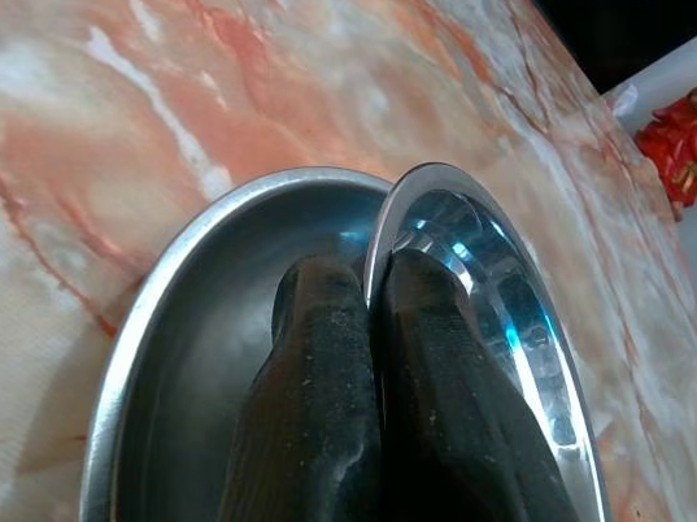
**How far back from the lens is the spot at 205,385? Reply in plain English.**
134 mm or so.

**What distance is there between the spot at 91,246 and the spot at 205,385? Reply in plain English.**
My estimate is 48 mm.

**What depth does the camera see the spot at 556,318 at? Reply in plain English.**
Depth: 200 mm.

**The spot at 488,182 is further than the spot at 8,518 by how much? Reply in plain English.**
235 mm, approximately.

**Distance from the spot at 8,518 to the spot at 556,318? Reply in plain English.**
Estimated: 178 mm.

